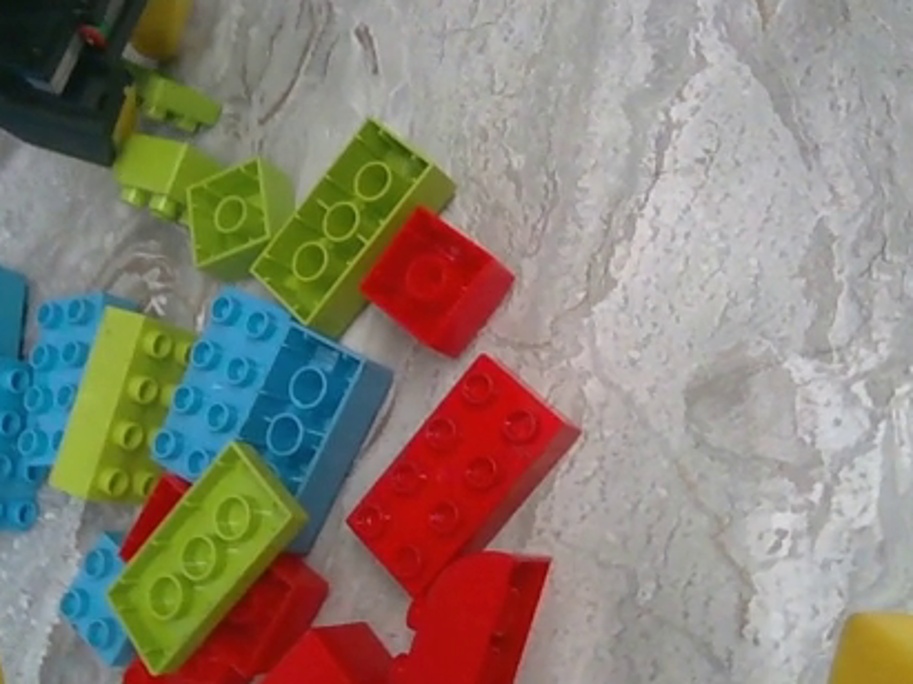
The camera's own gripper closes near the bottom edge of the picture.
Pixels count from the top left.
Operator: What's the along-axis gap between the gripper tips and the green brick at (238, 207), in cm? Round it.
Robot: 22cm
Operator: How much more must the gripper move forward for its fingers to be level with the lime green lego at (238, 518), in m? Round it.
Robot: 0.14m
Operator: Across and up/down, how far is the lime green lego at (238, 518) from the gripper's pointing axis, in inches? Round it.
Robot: left 2in, down 3in
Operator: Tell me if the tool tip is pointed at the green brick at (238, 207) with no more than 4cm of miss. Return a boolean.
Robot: false
